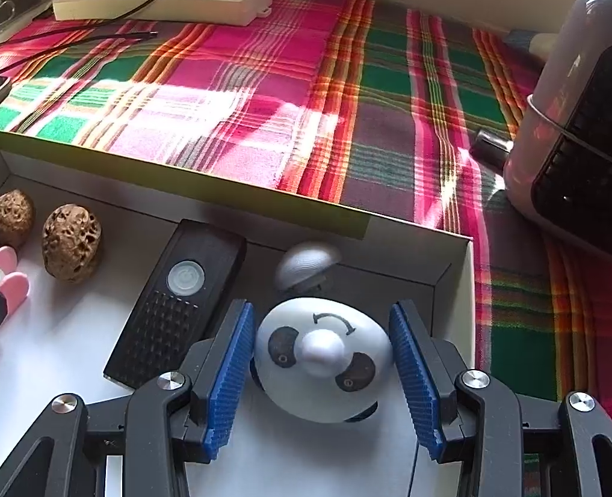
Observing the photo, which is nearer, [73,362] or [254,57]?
[73,362]

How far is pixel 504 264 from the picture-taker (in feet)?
0.525

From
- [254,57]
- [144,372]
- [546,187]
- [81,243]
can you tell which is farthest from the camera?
[254,57]

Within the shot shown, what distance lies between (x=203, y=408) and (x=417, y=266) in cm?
9.5

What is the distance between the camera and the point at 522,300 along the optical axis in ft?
0.490

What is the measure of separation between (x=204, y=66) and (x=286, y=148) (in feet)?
0.336

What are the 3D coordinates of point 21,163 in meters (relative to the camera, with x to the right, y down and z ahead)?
(-0.153, -0.041, 0.151)

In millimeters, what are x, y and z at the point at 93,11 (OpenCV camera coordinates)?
(-226, -240, 280)

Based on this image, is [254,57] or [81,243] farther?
[254,57]

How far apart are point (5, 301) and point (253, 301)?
107 mm

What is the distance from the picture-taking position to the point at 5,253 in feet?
0.404

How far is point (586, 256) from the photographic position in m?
0.165

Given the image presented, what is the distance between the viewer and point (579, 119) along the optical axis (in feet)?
0.381

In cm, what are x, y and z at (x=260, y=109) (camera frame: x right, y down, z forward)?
(-2.7, -8.2, 20.6)

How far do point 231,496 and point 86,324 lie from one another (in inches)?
3.30

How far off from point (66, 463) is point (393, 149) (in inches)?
7.84

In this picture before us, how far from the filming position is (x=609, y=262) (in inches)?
6.48

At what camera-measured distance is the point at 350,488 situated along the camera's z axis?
0.104 meters

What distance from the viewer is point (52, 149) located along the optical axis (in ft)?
0.445

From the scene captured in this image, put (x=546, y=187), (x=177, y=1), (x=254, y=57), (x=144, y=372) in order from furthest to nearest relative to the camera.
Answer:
(x=177, y=1) > (x=254, y=57) > (x=546, y=187) > (x=144, y=372)

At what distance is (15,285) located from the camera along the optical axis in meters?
0.119

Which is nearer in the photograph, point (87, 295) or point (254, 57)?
point (87, 295)

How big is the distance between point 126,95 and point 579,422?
0.885ft
